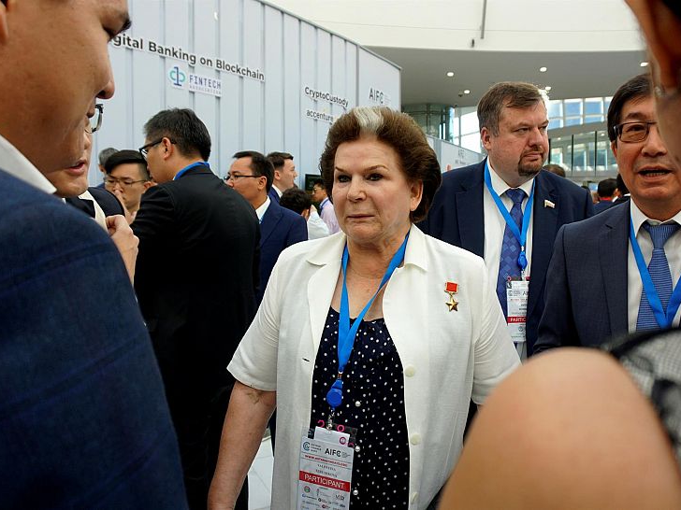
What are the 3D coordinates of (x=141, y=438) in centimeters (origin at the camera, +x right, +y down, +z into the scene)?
(-25, 23, 74)

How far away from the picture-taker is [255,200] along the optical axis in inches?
201

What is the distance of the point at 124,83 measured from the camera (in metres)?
5.64

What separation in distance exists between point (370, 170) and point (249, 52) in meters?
5.69

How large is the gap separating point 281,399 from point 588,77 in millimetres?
19764

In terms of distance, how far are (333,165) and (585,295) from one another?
3.60 feet

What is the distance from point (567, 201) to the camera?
322 cm

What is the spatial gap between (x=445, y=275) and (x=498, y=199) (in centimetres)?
139

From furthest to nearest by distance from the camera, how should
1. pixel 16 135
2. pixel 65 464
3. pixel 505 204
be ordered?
pixel 505 204, pixel 16 135, pixel 65 464

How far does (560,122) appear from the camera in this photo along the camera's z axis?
25.9 m

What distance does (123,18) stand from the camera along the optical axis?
101cm

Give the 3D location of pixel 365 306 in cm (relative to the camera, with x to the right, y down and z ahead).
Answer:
(8, 17, 195)

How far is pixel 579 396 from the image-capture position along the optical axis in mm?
399

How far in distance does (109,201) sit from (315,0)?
1322 cm

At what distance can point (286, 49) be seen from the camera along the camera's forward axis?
7868mm

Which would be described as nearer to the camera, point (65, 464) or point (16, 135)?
point (65, 464)

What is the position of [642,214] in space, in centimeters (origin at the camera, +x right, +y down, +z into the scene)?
(114, -15, 213)

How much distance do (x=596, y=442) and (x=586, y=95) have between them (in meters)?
23.4

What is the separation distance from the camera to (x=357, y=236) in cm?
210

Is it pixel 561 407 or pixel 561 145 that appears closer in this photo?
pixel 561 407

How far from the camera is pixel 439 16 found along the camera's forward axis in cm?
1594

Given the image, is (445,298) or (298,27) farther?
(298,27)

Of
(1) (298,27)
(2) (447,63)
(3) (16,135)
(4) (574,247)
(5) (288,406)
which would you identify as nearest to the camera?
(3) (16,135)
